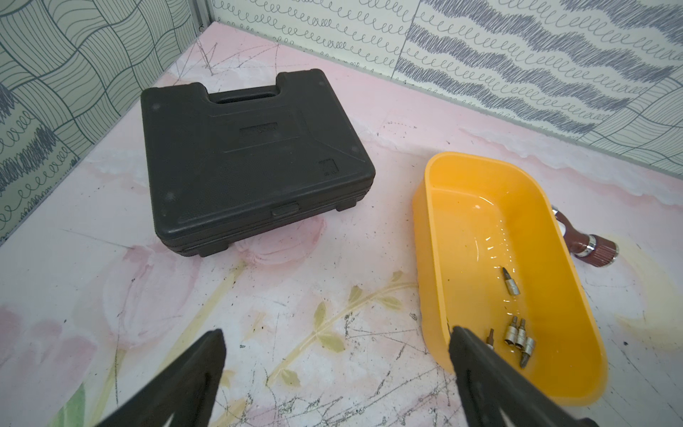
please estimate depth for pixel (263, 300)
Tell me briefly.

255 millimeters from the camera.

How far from the camera would you say pixel (152, 58) is? Answer in a sentence.

It's 406 millimeters away.

From where this photo was taken, how far away is pixel (73, 267)? Answer in a sentence.

It's roughly 239 millimeters from the lens.

More than 470 millimeters between the camera and pixel (429, 278)? Yes or no?

no

Guess how far pixel (295, 271) is from the lens. Answer in a sentence.

It's roughly 274 millimeters from the lens.

Please tell me the depth of pixel (238, 243) as seen from the camera. Answer in a sentence.

Its depth is about 277 millimeters.

